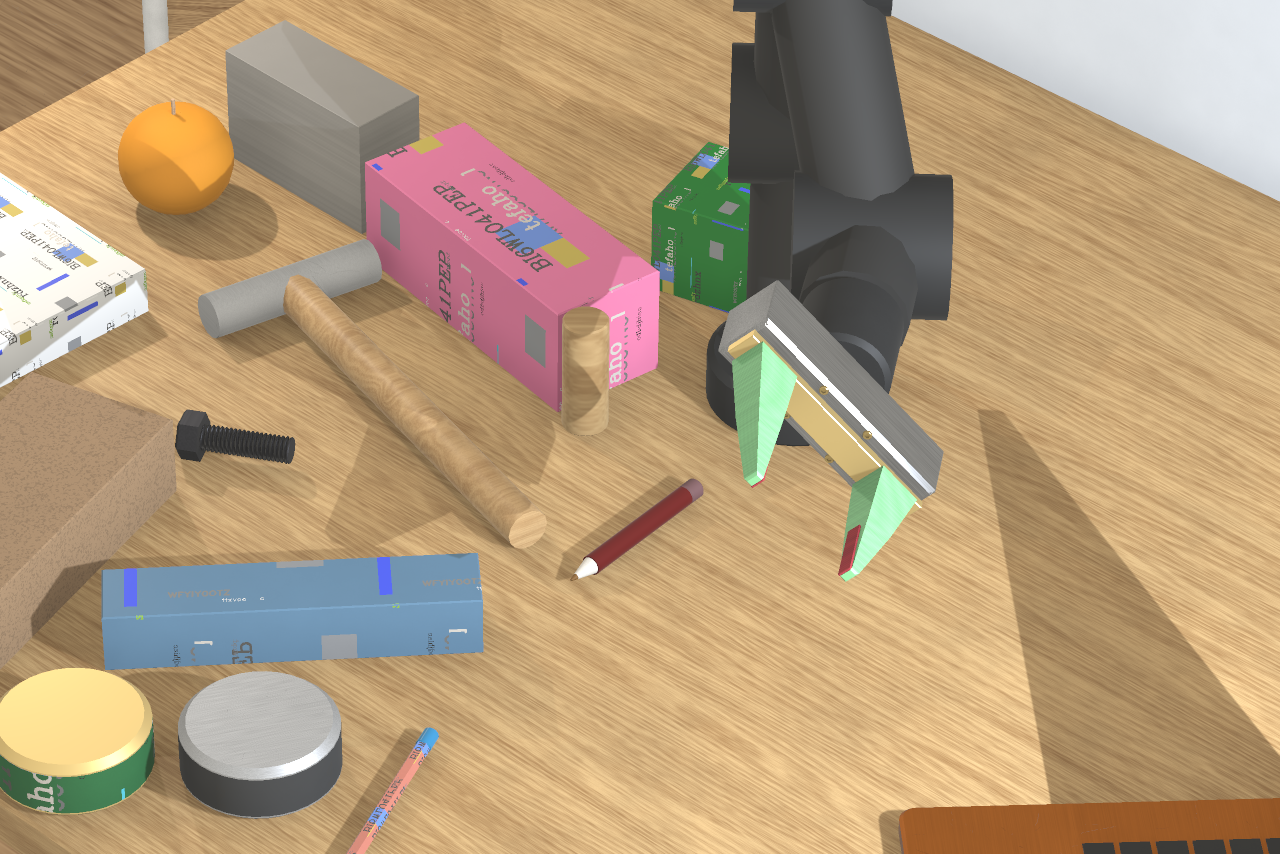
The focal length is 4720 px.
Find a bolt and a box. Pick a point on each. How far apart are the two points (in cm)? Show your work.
Bolt: at (228, 440), depth ~ 267.3 cm
Box: at (506, 258), depth ~ 272.6 cm
Difference across the image ~ 18.8 cm
Depth difference = 272.6 - 267.3 = 5.3 cm
Total distance = sqrt(difference across the image**2 + depth difference**2) = sqrt(18.8**2 + 5.3**2) = 19.5 cm
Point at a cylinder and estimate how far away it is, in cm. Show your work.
Pixel: (585, 370)
Opposite edges: (586, 306), (586, 435)
Apparent size = 435 - 306 = 129 px
Physical size ~ 7.8 cm
Depth = focal length * physical size / apparent size = 4720 * 7.8 / 129 = 285.4 cm
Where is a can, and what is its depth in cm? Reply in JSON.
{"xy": [74, 741], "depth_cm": 243.8}
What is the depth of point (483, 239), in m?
2.741
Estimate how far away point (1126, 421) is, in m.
2.728
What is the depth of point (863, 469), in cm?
240.2
